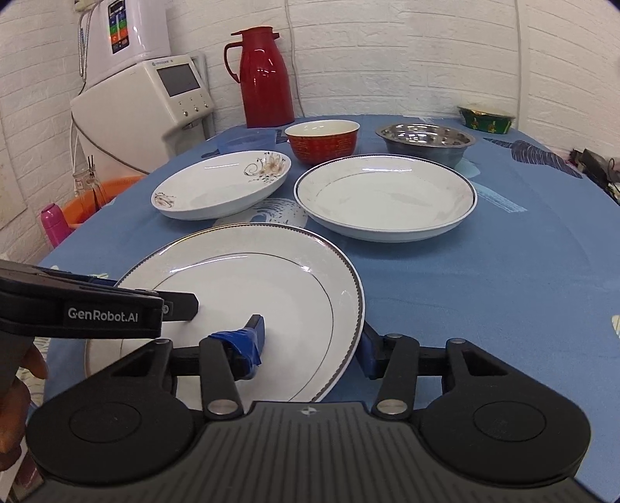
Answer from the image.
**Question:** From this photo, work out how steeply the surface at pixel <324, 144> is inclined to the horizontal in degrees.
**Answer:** 77

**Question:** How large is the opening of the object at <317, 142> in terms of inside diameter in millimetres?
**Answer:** 99

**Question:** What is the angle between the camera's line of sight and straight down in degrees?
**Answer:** 54

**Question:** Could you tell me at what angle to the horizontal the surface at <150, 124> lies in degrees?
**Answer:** 89

